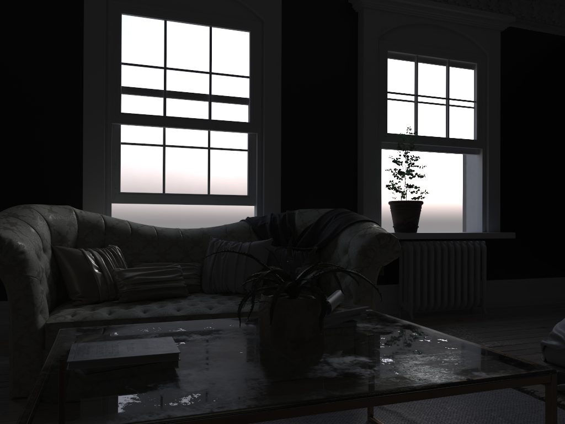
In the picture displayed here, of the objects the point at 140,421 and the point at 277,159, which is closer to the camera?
the point at 140,421

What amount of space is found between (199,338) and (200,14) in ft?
12.3

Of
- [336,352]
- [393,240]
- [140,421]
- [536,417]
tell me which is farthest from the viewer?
[393,240]

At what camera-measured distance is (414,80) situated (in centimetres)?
550

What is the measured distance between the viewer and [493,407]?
265 centimetres

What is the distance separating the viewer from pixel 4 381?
3082 mm

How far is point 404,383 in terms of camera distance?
132cm

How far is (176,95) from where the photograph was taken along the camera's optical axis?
4616 mm

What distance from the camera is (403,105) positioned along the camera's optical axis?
17.9ft

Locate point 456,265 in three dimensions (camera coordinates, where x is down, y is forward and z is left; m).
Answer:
(0.48, 5.36, -1.90)

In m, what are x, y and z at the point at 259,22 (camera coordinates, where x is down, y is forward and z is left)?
(-1.98, 4.87, 0.23)

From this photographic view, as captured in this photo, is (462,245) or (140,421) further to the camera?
(462,245)

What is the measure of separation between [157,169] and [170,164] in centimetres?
13

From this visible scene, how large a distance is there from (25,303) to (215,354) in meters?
1.70

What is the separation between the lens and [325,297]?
60.4 inches

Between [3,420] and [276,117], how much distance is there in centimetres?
344

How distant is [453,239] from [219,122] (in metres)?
3.06

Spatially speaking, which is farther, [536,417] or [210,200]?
[210,200]

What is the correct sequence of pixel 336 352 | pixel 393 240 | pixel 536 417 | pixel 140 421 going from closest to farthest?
1. pixel 140 421
2. pixel 336 352
3. pixel 536 417
4. pixel 393 240

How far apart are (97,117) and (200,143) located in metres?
0.95

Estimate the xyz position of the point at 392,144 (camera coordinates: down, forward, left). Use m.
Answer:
(-0.86, 5.43, -1.22)

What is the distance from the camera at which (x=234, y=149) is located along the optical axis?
4.85m

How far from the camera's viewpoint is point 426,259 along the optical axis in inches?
204
